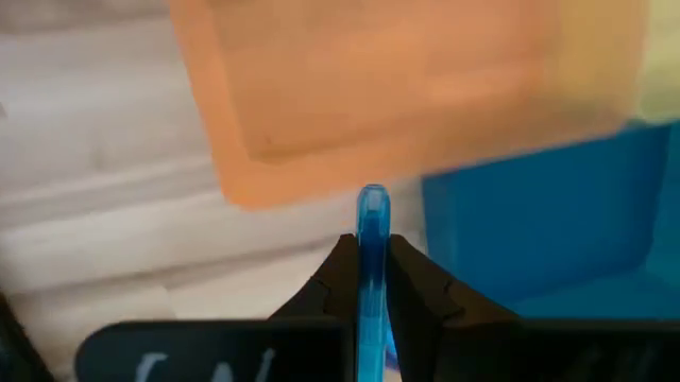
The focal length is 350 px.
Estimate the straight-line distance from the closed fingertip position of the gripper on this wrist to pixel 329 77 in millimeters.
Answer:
163

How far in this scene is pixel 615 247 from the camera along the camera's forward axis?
338 mm

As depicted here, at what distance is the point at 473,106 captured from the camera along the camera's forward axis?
26.3 centimetres

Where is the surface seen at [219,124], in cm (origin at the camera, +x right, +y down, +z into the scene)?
(-8.4, -4.7, 23.3)

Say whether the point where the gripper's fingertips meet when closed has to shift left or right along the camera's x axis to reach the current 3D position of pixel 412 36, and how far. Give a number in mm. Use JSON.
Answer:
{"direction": "right", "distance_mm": 39}

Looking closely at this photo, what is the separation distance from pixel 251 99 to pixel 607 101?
239mm

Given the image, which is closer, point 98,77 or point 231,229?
point 98,77

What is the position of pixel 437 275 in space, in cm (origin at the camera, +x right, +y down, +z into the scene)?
(2.1, 1.8, 7.7)

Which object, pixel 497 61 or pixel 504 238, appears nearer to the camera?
pixel 497 61

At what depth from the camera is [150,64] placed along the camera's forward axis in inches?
8.43

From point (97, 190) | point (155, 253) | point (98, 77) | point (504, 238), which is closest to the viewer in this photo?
point (98, 77)

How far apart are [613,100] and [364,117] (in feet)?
0.54

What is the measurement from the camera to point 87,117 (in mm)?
217

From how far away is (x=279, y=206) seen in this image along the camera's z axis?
260mm

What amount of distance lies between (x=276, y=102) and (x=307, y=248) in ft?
0.38

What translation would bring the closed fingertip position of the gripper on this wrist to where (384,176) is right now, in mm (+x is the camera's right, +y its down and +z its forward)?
(22, -33, 158)

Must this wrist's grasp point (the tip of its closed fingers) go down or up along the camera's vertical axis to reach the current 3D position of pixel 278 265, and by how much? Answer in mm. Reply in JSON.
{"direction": "down", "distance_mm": 38}

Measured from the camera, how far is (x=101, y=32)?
0.670 ft

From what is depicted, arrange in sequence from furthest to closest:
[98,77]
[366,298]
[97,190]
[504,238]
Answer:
[504,238] → [97,190] → [98,77] → [366,298]

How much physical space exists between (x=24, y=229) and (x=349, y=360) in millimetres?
287

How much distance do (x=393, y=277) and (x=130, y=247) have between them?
0.24 metres

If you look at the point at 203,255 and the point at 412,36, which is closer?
the point at 412,36

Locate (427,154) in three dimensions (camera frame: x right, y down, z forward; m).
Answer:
(0.066, -0.031, 0.268)

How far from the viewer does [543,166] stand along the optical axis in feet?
0.96

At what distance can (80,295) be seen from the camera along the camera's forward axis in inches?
9.95

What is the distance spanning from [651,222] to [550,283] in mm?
118

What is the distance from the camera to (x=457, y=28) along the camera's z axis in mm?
242
